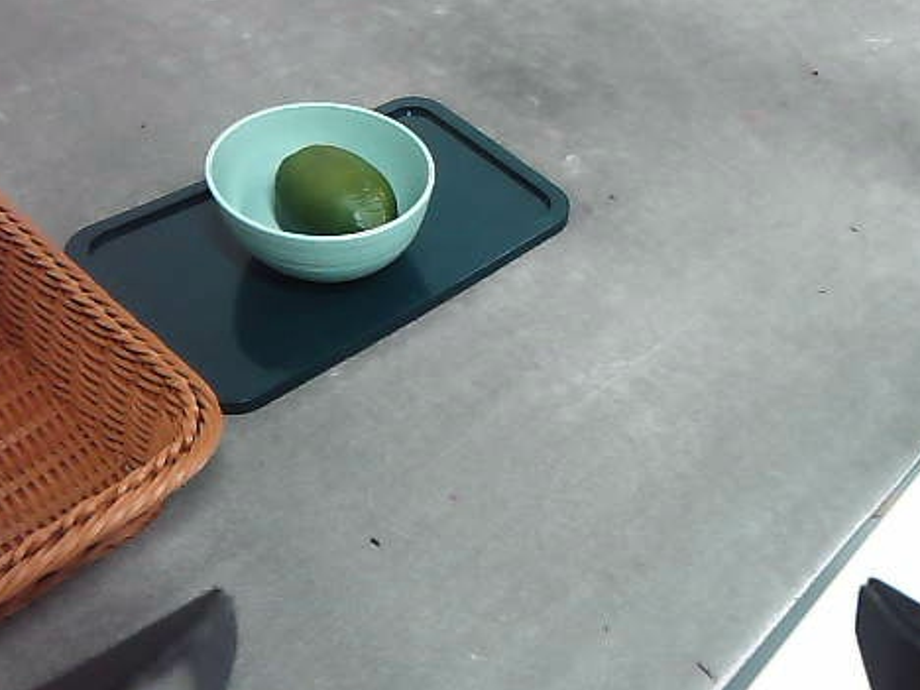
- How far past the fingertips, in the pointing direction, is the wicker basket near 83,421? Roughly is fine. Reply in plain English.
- The forward distance from the fingertips along the gripper's pointing direction to the wicker basket near 83,421 is 28 centimeters.
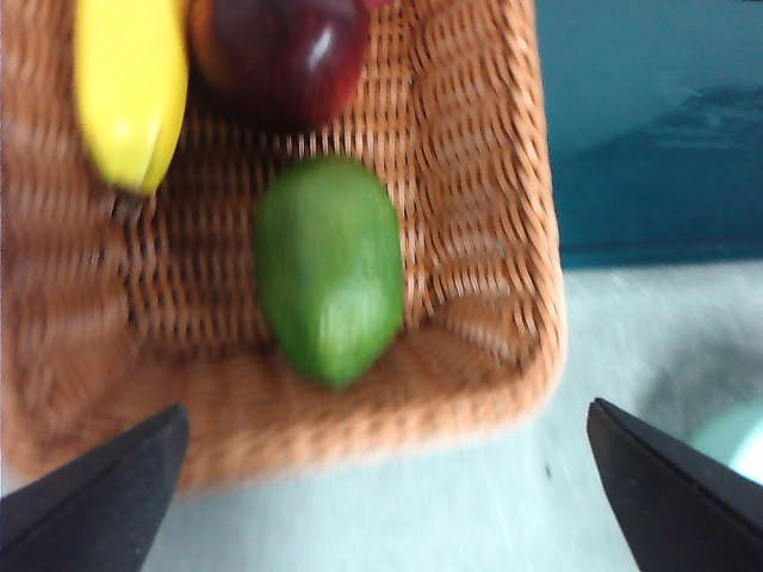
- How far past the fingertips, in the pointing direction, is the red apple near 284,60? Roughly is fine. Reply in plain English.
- The forward distance from the fingertips along the gripper's pointing direction to the red apple near 284,60 is 9 centimeters.
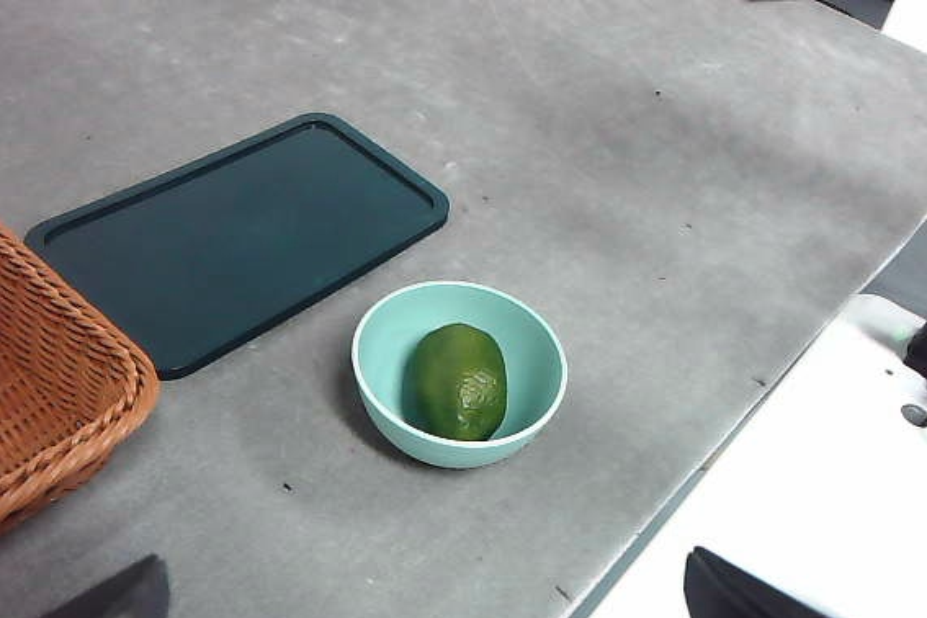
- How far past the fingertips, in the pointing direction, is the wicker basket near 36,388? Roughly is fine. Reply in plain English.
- The forward distance from the fingertips along the gripper's pointing direction to the wicker basket near 36,388 is 29 centimeters.
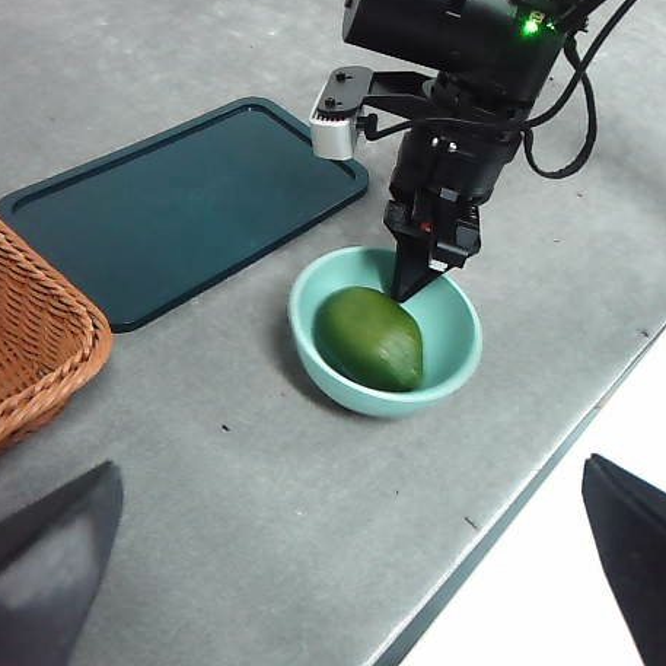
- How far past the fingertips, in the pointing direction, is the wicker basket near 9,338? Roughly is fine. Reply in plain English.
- The forward distance from the fingertips along the gripper's pointing direction to the wicker basket near 9,338 is 28 centimeters.
